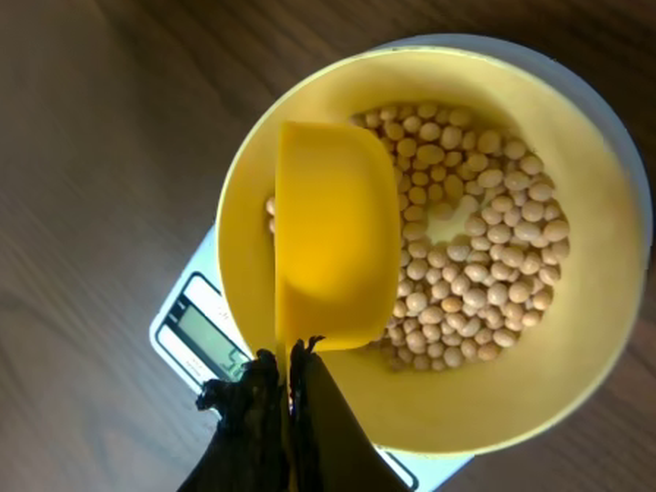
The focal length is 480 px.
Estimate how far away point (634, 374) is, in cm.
18.9
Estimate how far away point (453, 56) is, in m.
0.125
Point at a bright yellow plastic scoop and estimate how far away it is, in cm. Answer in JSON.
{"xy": [336, 185], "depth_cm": 11.8}
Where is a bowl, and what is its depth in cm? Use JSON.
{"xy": [469, 410], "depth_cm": 14.8}
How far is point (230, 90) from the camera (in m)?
0.244
